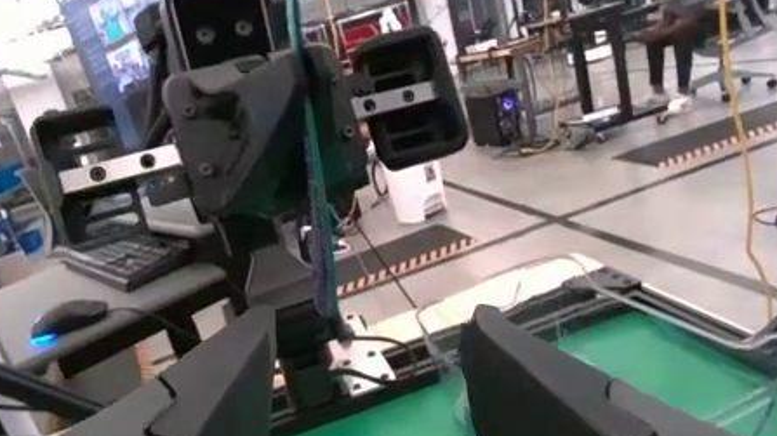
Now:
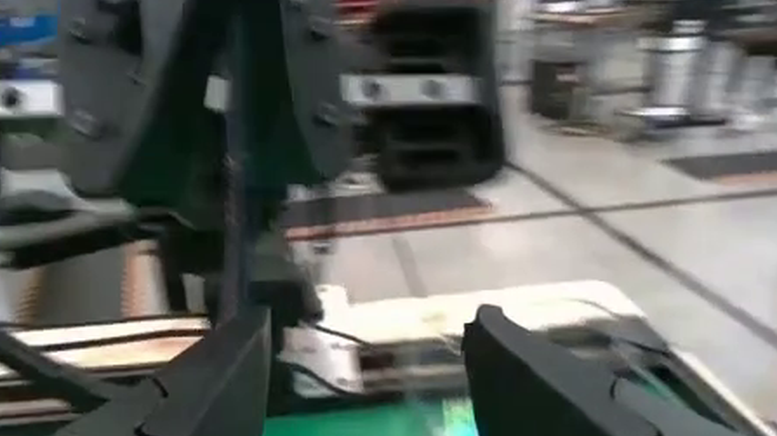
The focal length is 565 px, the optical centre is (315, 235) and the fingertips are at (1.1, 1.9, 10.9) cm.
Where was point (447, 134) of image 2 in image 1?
[422, 123]
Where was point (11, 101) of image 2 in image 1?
[148, 163]
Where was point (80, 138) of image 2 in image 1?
[201, 178]
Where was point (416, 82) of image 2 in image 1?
[395, 93]
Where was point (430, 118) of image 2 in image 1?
[409, 115]
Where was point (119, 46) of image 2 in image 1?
[211, 116]
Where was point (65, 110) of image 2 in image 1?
[183, 162]
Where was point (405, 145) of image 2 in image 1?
[395, 135]
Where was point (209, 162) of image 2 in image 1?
[281, 180]
